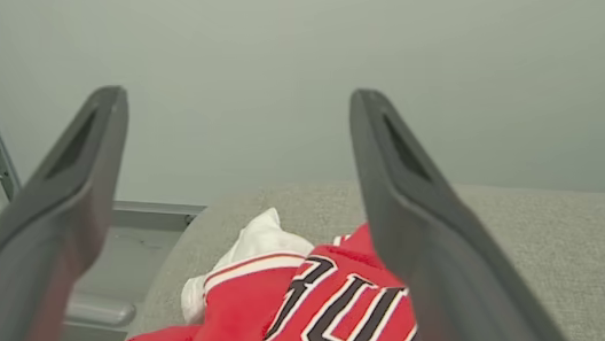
Query: So how far away from us is the spot at (x=426, y=7) in this picture (millimetres)?
Result: 666 millimeters.
Query: So how far away from us is the spot at (x=344, y=314) in this picture (millimetres)?
Result: 246 millimeters.
Query: So how far away from us is the spot at (x=493, y=324) in this picture (millimetres)?
Result: 72 millimeters.
Query: So how far away from us is the spot at (x=52, y=240) in this picture (millimetres)?
Result: 73 millimeters.
Query: So how far away from us is the spot at (x=18, y=258) in this picture (millimetres)?
Result: 69 millimeters.
Query: So how far away from us is the spot at (x=560, y=30) in this picture (millimetres)?
Result: 663 millimeters.
Query: The spot at (x=448, y=216) is less than 200 millimeters from camera, true? Reply YES or NO.
Result: YES.
